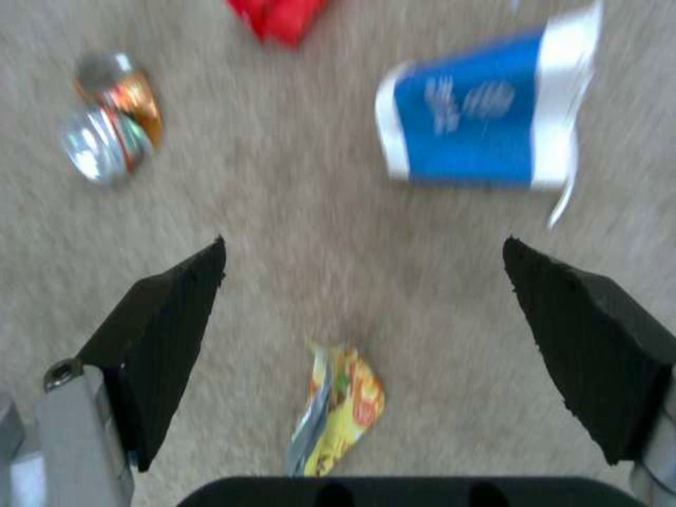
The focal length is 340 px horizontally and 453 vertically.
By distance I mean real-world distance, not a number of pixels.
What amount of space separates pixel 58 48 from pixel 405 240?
396 millimetres

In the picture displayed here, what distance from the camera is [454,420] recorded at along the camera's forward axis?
0.735 ft

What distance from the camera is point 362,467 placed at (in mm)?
237

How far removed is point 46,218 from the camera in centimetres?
34.5

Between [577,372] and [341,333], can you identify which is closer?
[577,372]

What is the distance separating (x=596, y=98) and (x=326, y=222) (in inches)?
7.45

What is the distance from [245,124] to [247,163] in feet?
0.08

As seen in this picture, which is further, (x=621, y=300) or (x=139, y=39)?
(x=139, y=39)

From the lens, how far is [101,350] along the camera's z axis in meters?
0.08

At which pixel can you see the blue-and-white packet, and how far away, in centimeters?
[486,127], 19.6 centimeters

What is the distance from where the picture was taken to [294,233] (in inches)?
10.60

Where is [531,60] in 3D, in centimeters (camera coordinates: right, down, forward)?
(9.2, -6.6, 16.4)

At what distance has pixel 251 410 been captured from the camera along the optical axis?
26.4cm

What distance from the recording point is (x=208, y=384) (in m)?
0.28

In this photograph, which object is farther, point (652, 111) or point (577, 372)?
point (652, 111)

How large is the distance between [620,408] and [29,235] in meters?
0.47

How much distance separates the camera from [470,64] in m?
0.18

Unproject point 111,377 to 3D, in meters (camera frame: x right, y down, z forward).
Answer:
(-0.047, 0.021, 0.072)

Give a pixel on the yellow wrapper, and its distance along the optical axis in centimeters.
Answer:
(338, 408), 22.7 centimeters
